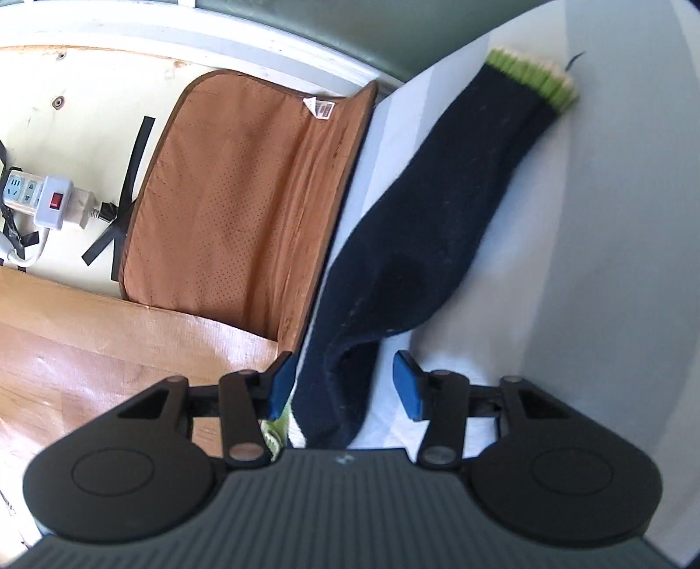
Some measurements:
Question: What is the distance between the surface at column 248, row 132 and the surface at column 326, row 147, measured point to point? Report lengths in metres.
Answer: 0.089

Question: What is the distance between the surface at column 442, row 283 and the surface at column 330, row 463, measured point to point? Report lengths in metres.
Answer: 0.119

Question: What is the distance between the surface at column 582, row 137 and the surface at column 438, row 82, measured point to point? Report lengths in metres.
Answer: 0.157

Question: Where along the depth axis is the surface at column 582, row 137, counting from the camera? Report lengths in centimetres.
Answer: 10.1

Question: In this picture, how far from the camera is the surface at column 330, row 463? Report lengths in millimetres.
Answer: 55

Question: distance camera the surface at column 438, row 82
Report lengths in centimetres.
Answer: 21.7

